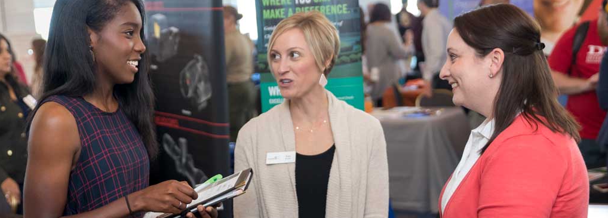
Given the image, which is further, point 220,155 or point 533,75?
point 220,155

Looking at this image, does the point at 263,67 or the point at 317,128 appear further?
the point at 263,67

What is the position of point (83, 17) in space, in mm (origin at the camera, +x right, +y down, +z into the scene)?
(-589, -244, 1679)

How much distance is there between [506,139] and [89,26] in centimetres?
110

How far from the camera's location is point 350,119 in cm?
245

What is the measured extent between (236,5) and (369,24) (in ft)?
19.8

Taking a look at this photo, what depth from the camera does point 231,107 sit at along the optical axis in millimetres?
5530

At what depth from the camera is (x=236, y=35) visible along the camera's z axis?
5561 millimetres

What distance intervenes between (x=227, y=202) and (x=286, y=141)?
4.41ft

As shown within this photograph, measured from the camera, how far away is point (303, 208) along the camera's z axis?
7.70ft

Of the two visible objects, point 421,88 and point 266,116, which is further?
point 421,88

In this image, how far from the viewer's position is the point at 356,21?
132 inches

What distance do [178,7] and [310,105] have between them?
1.49 m

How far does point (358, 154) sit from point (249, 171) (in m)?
0.60

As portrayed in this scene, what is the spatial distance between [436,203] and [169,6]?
9.35 feet

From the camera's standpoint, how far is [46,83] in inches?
68.1

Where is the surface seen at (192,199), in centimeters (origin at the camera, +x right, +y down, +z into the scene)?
(-30, 24, 170)

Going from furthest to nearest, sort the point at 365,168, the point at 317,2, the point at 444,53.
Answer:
the point at 444,53 → the point at 317,2 → the point at 365,168

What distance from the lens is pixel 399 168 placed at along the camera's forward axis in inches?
218

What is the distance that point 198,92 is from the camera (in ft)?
11.7

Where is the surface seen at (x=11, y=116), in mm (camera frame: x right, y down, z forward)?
(-1830, 45, 3924)

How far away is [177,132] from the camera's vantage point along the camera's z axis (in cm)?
385

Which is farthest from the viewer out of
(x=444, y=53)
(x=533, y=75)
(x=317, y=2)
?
(x=444, y=53)
